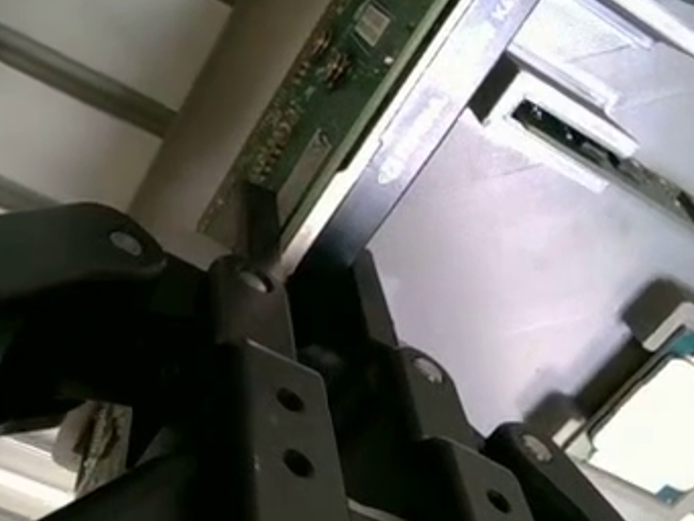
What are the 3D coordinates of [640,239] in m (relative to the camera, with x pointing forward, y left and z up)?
(0.232, -0.080, 0.006)

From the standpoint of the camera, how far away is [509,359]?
0.247 meters

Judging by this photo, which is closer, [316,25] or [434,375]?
[434,375]

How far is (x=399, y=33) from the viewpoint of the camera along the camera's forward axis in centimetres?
13.8

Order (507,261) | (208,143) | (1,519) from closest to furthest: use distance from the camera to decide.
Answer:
(208,143) < (507,261) < (1,519)

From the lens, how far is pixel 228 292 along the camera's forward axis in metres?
0.116

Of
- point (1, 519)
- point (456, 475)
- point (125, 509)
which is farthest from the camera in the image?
point (1, 519)

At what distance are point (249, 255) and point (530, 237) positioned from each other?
0.114m

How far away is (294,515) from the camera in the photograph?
0.238ft

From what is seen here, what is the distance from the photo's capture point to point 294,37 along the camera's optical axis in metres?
0.187

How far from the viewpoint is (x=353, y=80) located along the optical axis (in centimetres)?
14.8

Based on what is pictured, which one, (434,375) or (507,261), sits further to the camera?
(507,261)

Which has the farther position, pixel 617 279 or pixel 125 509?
pixel 617 279

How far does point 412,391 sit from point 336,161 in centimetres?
4.1

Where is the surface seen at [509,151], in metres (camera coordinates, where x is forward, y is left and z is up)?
(0.216, -0.042, 0.028)

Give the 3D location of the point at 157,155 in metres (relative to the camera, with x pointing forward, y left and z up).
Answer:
(0.211, 0.050, 0.028)

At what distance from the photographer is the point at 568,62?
0.676 ft

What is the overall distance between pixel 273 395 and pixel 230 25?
0.131m

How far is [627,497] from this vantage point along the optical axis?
272 millimetres

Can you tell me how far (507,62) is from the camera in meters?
0.187

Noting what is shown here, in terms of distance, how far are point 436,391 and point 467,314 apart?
118 mm

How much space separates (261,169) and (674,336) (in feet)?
0.441

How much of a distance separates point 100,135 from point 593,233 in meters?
0.136
